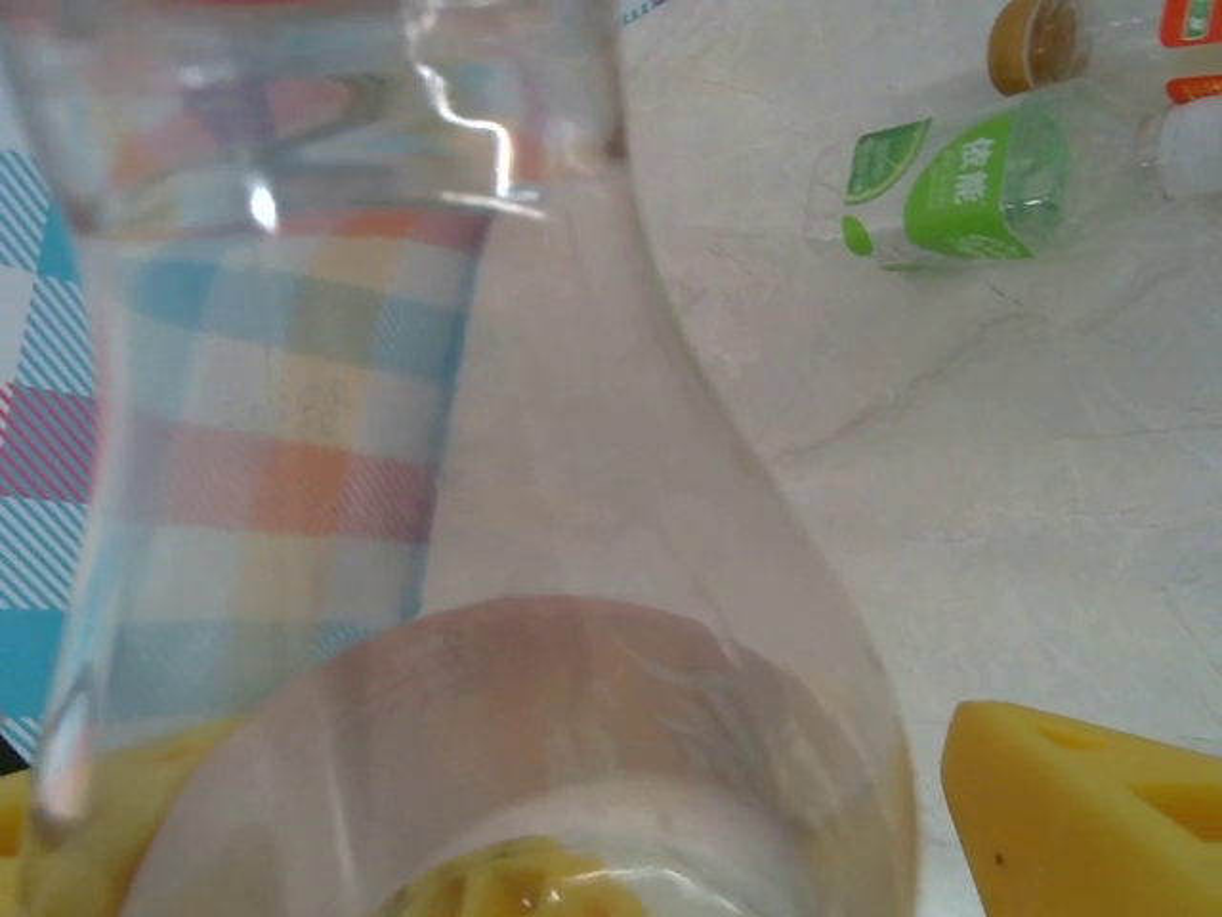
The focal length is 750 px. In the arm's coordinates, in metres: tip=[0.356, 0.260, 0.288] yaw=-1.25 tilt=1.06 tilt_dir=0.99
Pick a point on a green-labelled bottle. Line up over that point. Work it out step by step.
Green-labelled bottle: pixel (955, 193)
Going straight down, the gripper lands at: (1185, 701)
Error right in the image ≈ -0.026 m
Error up in the image ≈ 0.198 m
Image right, in the arm's axes = (cos(yaw), sin(yaw)) = (cos(-1.25), sin(-1.25)) = (0.315, -0.949)
Image up, in the arm's axes = (-sin(yaw), cos(yaw)) = (0.949, 0.315)
Move = error right · image right + error up · image up = -0.026 · (0.315, -0.949) + 0.198 · (0.949, 0.315) = (0.180, 0.087) m
New position = tip + move = (0.356, 0.260) + (0.180, 0.087) = (0.536, 0.347) m
Length of the move = √(0.180² + 0.087²) = 0.200 m
Lined up already (within 0.02 m)? 0.200 ≥ 0.02, so no
